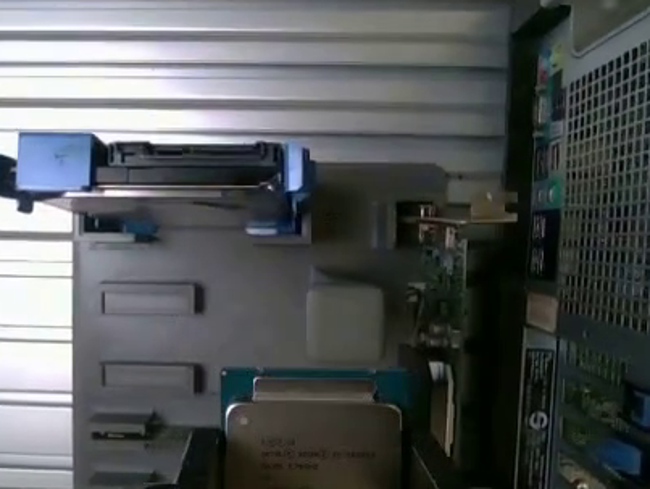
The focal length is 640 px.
Depth to the spot at 381,250, please.
a) 58.1cm
b) 91.2cm
c) 23.6cm
d) 37.0cm
d
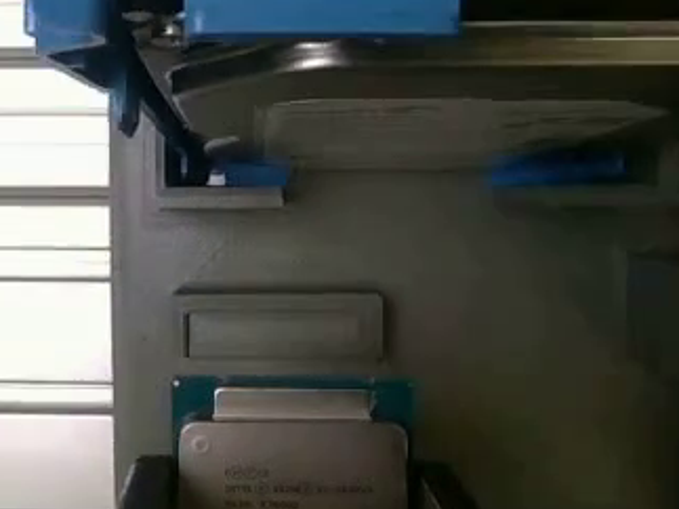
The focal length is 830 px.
Depth to the spot at 480,224, please.
a) 23.8cm
b) 11.5cm
a
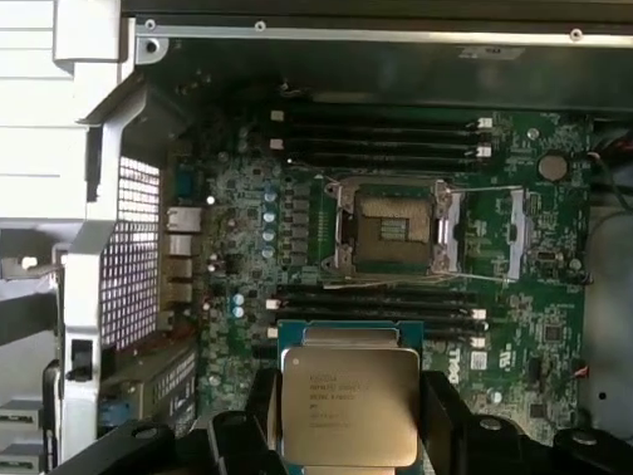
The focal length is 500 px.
Depth to the spot at 496,121, please.
a) 18.4cm
b) 4.6cm
c) 36.9cm
d) 9.2cm
c
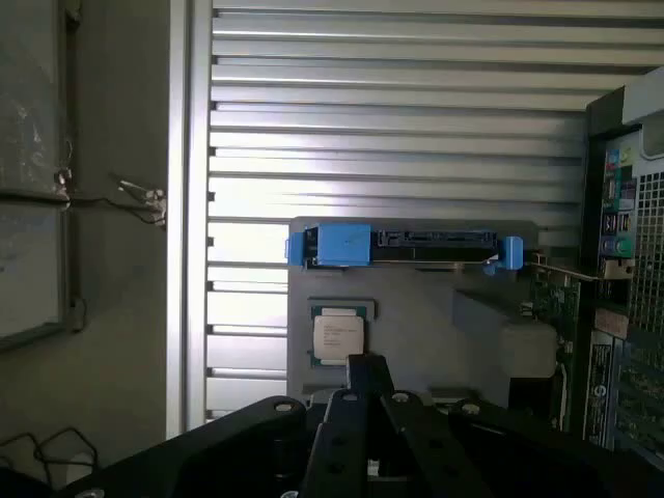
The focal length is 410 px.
Depth to the spot at 394,232, please.
a) 20.9cm
b) 38.4cm
a
